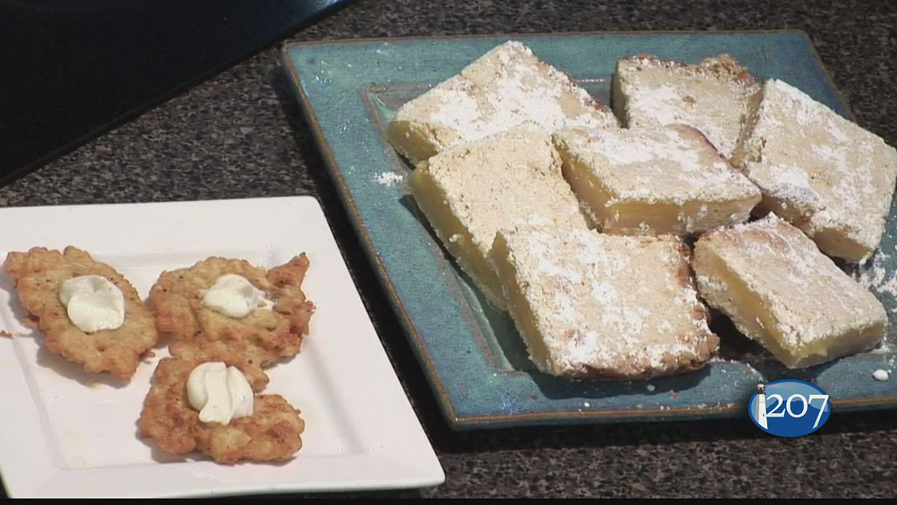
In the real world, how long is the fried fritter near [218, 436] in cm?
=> approx. 6 centimeters
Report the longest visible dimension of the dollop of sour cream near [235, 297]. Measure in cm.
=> approx. 3 centimeters
